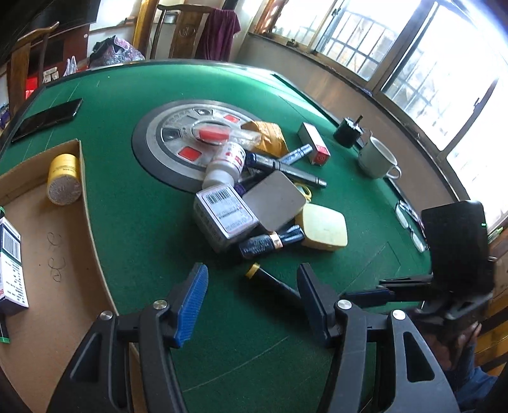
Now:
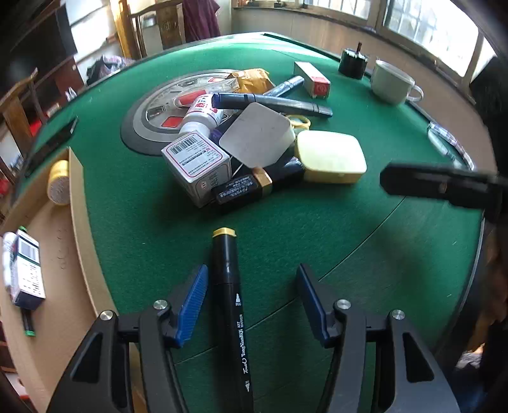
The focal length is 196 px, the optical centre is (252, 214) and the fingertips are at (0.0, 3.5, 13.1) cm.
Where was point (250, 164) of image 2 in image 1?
[268, 227]
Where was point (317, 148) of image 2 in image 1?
[316, 222]
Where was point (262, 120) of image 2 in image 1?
[284, 191]
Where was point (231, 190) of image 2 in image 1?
[252, 247]
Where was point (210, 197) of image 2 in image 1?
[231, 247]
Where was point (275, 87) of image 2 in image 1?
[290, 153]
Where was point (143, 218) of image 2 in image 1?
[160, 251]
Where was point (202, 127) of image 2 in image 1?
[229, 178]
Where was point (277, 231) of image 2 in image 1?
[278, 283]
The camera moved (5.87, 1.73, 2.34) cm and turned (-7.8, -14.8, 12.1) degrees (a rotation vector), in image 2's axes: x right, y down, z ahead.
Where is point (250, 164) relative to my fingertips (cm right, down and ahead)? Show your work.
In image 1: (268, 227)
Lens distortion: small
With the camera's turn undone = (268, 227) rotated by (7.8, 14.8, -12.1) degrees = (321, 191)
Shift in x = 321 - 250 = 71 px
Pixels from centre = 321 - 252 = 69 px
Depth = (focal length * move right - pixels from centre * move ahead) / shift = (196 * 5.87 - 69 * 2.34) / 71 = (1150.52 - 161.46) / 71 = 989.06 / 71 = 13.9 cm
Right of the camera = (x - centre x) * depth / focal length = (250 - 252) * 13.9 / 196 = -0.1 cm
Down from the camera = (y - centre y) * depth / focal length = (164 - 214) * 13.9 / 196 = -3.5 cm
From the fingertips = (right, down, depth) - fingertips = (-0.1, -3.5, 13.9) - (0.0, 3.5, 13.1) = (-0.1, -7.0, 0.8) cm
Between the fingers? no
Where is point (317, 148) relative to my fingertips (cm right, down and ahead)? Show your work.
In image 1: (316, 222)
Lens distortion: small
With the camera's turn undone = (316, 222) rotated by (7.8, 14.8, -12.1) degrees = (377, 173)
Shift in x = 377 - 317 = 60 px
Pixels from centre = 377 - 252 = 125 px
Depth = (focal length * move right - pixels from centre * move ahead) / shift = (196 * 5.87 - 125 * 2.34) / 60 = (1150.52 - 292.5) / 60 = 858.02 / 60 = 14.3 cm
Right of the camera ~ 5.2 cm
Down from the camera ~ -5.2 cm
From the fingertips = (right, down, depth) - fingertips = (5.2, -5.2, 14.3) - (0.0, 3.5, 13.1) = (5.2, -8.7, 1.2) cm
Between the fingers? no
